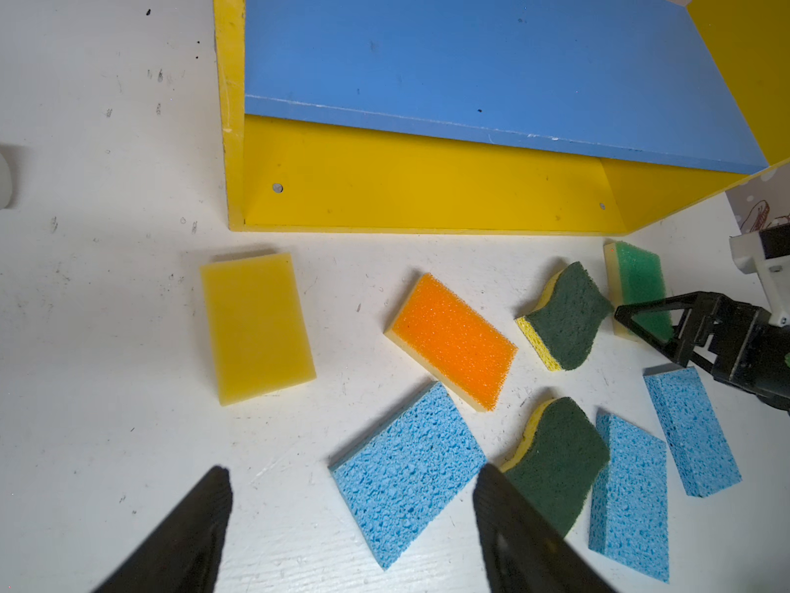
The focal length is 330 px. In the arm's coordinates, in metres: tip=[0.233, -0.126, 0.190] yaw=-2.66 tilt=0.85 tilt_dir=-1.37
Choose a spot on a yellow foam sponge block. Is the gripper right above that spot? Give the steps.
Yellow foam sponge block: at (252, 297)
Spot straight below the gripper: (276, 442)
Error right in the image ≈ -0.028 m
Error up in the image ≈ 0.097 m
Image right, in the arm's axes = (cos(yaw), sin(yaw)) = (cos(-2.66), sin(-2.66)) = (-0.886, -0.463)
Image up, in the arm's axes = (-sin(yaw), cos(yaw)) = (0.463, -0.886)
Move = error right × image right + error up × image up = -0.028 × (-0.886, -0.463) + 0.097 × (0.463, -0.886) = (0.070, -0.073) m
Goal = tip + move = (0.233, -0.126) + (0.070, -0.073) = (0.303, -0.199) m
Distance to move = √(0.070² + (-0.073)²) = 0.101 m
Lined up (within 0.02 m)? 0.101 ≥ 0.02, so no
